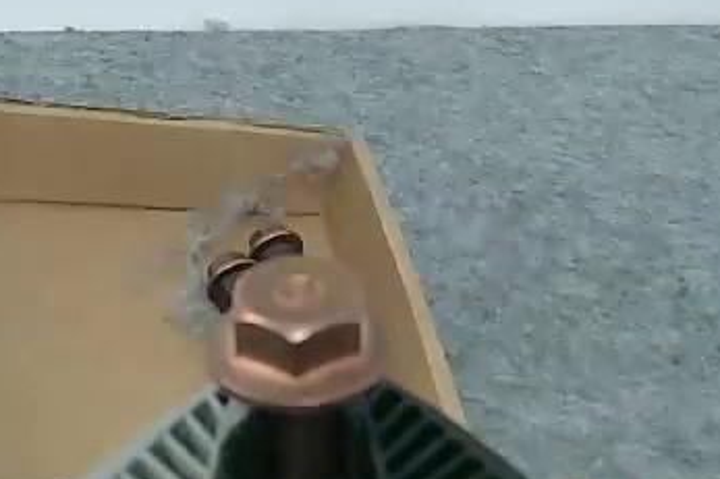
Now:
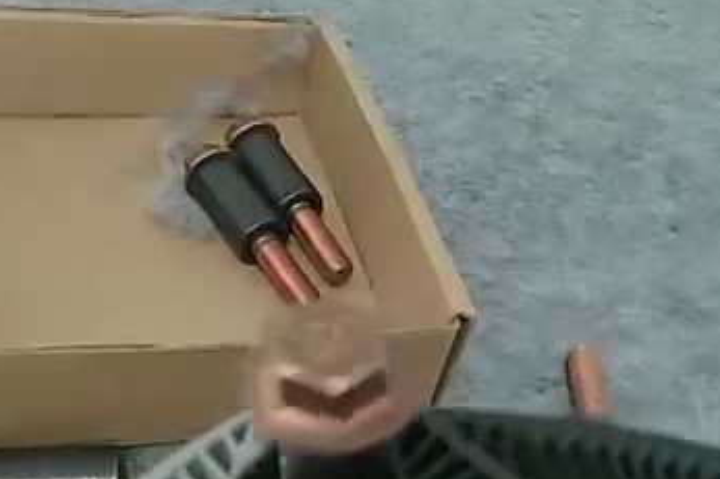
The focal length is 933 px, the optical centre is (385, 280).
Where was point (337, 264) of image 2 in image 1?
hidden
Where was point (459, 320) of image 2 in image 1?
hidden
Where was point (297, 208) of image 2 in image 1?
hidden
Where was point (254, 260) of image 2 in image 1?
hidden
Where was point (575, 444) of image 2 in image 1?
moved
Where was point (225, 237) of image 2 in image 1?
hidden
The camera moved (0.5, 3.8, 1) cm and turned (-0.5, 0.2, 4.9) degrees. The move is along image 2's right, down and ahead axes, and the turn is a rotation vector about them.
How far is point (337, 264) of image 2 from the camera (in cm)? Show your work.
Same point in image 1: hidden, so can't triangulate
Depth by eye ≈ 29.6 cm
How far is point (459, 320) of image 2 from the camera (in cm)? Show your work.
Same point in image 1: hidden, so can't triangulate
Depth by eye ≈ 25.0 cm
